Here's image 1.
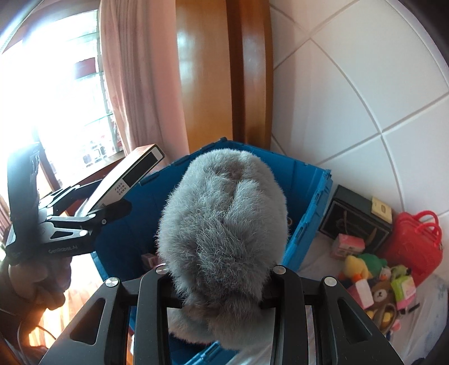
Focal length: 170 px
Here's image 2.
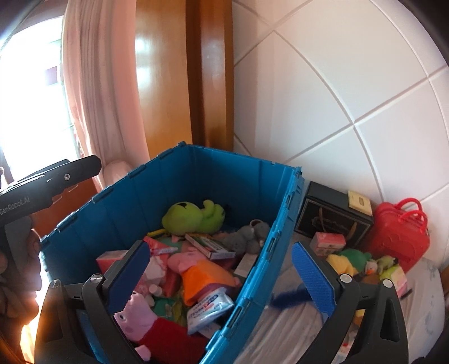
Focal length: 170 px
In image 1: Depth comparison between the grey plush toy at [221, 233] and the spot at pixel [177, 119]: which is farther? the spot at pixel [177, 119]
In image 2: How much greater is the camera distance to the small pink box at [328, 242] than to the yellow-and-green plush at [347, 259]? 8.1 cm
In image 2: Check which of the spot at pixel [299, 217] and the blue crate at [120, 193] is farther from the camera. the spot at pixel [299, 217]
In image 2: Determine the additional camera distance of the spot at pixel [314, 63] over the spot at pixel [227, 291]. 6.6 cm
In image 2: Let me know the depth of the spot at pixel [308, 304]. 39.3 cm
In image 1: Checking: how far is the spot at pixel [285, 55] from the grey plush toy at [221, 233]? 70.9 cm
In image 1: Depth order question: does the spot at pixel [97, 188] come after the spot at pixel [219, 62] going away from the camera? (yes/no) no
